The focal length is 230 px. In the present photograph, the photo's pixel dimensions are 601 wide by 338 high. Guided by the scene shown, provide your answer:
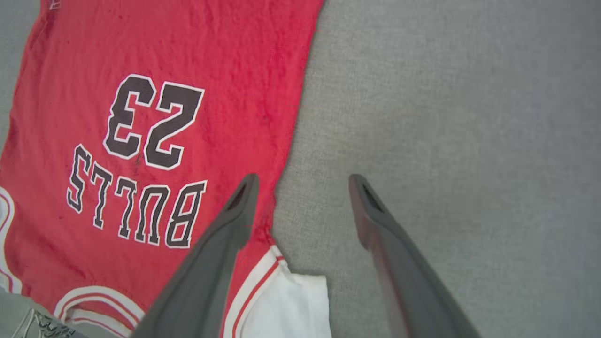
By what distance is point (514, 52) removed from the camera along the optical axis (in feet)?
0.607

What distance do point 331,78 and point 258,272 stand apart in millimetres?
178

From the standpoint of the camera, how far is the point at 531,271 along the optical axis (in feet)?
0.583

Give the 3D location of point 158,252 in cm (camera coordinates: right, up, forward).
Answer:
(-13.0, -8.1, 20.7)

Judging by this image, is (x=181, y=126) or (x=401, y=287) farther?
(x=181, y=126)

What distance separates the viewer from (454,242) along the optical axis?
7.18 inches

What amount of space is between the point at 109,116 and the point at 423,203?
0.978ft

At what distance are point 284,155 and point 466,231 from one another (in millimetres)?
161

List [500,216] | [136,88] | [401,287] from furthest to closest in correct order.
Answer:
[136,88] → [500,216] → [401,287]

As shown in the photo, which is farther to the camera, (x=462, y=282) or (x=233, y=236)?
(x=462, y=282)

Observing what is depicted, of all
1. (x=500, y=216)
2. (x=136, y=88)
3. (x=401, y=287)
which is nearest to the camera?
(x=401, y=287)

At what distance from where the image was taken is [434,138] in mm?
186

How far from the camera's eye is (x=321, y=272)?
19.3cm

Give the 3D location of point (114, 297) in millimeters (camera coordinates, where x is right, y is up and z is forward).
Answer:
(-187, -134, 221)

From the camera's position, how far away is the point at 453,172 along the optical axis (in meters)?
0.184

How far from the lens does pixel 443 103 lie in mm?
187

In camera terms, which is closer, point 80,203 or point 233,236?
point 233,236

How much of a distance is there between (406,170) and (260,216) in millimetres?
127

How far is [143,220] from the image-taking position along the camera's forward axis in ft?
0.688

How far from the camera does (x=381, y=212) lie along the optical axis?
8.6cm

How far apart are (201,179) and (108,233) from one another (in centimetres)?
11.3

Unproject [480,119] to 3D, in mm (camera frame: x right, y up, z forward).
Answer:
(148, 37, 184)

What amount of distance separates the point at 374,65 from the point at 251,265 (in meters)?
0.202
